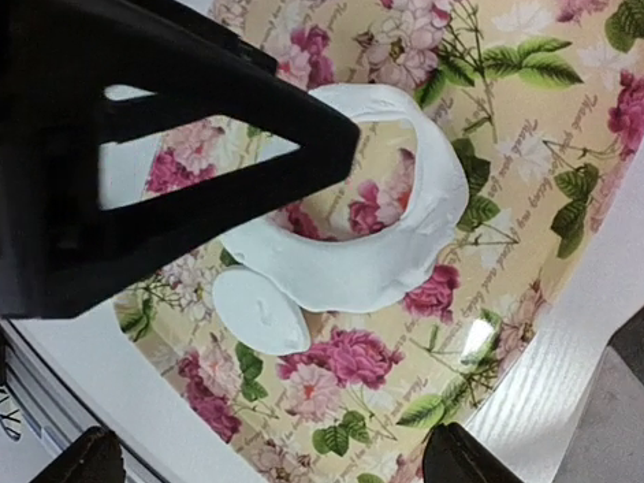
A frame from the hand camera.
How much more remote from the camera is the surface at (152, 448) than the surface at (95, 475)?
23.2 cm
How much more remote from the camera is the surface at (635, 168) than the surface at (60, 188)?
7.2 cm
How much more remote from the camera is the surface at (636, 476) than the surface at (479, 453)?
7.3 cm
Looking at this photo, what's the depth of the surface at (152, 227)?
9.7 cm
